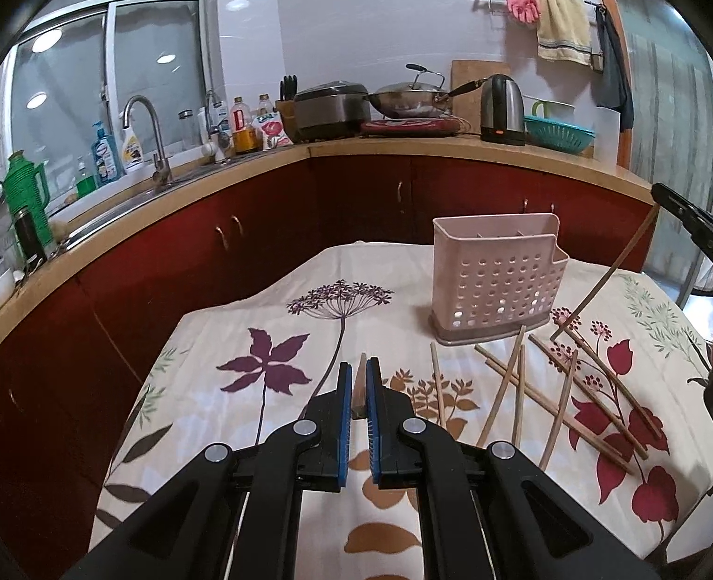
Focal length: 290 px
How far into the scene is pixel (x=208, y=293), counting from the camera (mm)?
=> 670 mm
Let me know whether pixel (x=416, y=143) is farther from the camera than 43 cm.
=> Yep
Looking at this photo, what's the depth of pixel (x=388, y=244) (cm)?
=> 65.3 cm
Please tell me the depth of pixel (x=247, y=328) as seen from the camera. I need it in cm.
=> 41.3 cm
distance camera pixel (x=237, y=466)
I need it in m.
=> 0.059 m
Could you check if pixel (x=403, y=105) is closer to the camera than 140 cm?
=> Yep
